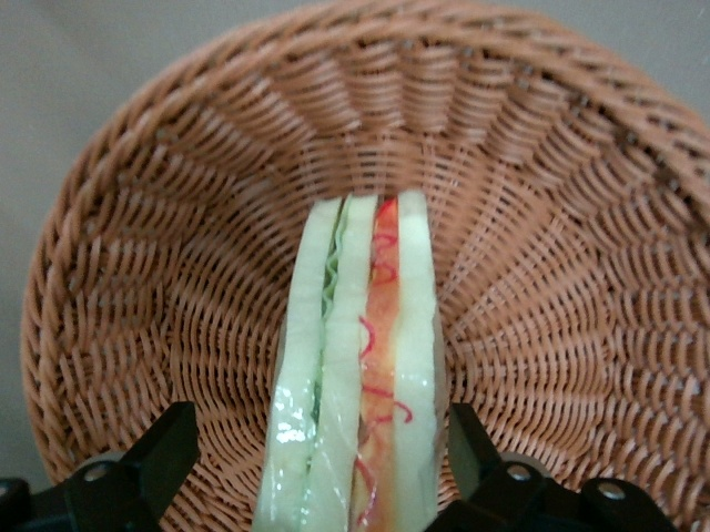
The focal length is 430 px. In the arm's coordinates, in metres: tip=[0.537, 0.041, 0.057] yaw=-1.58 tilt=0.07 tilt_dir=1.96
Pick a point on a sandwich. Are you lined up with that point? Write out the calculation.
Sandwich: pixel (355, 366)
Where the gripper would land: (326, 409)
Gap right in the image ≈ 0.014 m
Gap up in the image ≈ 0.029 m
Image right, in the arm's axes = (cos(yaw), sin(yaw)) = (cos(-1.58), sin(-1.58)) = (-0.009, -1.000)
Image up, in the arm's axes = (-sin(yaw), cos(yaw)) = (1.000, -0.009)
Move = gap right × image right + gap up × image up = 0.014 × (-0.009, -1.000) + 0.029 × (1.000, -0.009) = (0.029, -0.014) m
Target = tip + move = (0.537, 0.041) + (0.029, -0.014) = (0.566, 0.027) m
Distance to move = √(0.029² + (-0.014)²) = 0.032 m
Lined up (within 0.02 m)? 0.032 ≥ 0.02, so no
